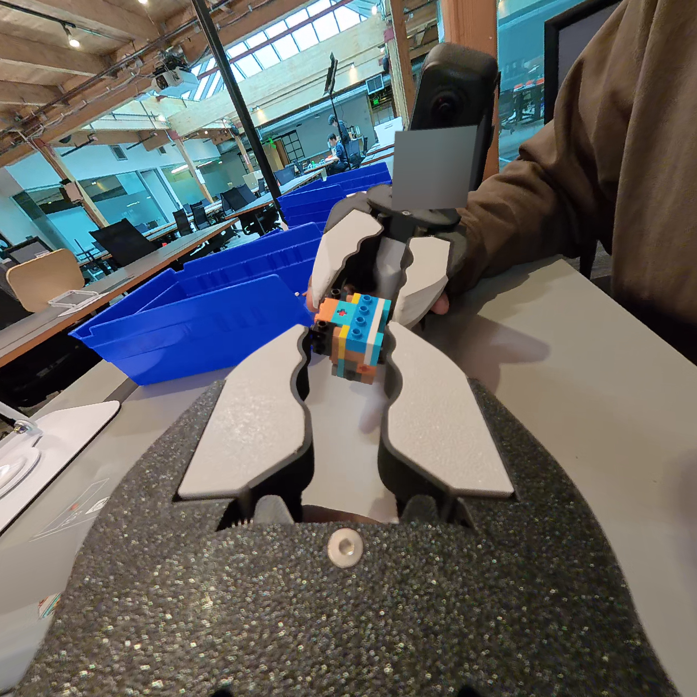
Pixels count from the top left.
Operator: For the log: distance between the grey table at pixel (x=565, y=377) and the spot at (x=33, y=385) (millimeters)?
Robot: 2387 mm
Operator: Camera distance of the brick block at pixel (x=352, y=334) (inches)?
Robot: 5.1 in
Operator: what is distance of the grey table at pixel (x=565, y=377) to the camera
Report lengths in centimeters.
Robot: 21.4 cm
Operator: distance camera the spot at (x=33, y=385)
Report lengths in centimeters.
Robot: 162.8 cm
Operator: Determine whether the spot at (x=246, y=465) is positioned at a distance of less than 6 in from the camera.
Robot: yes
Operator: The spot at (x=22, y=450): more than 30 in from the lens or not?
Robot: no
